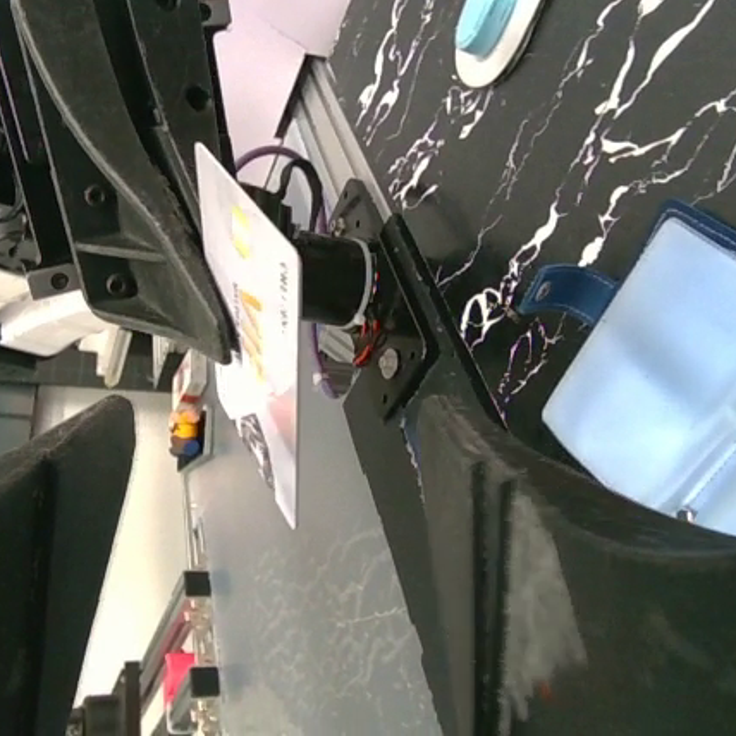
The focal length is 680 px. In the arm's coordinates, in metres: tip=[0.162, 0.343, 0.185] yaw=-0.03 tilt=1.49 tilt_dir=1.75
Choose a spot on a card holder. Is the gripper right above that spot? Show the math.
Card holder: pixel (707, 399)
Going straight down, the gripper lands at: (292, 408)
Error right in the image ≈ -0.007 m (as if seen from straight overhead; perspective puts the point's pixel right of the landing spot)
Error up in the image ≈ 0.027 m
Image right, in the arm's axes = (cos(yaw), sin(yaw)) = (cos(-0.03), sin(-0.03)) = (1.000, -0.030)
Image up, in the arm's axes = (-sin(yaw), cos(yaw)) = (0.030, 1.000)
Move = error right × image right + error up × image up = -0.007 × (1.000, -0.030) + 0.027 × (0.030, 1.000) = (-0.006, 0.027) m
Goal = tip + move = (0.162, 0.343) + (-0.006, 0.027) = (0.156, 0.370) m
Length of the move = √((-0.006)² + 0.027²) = 0.028 m
Lined up (within 0.02 m)? 0.028 ≥ 0.02, so no
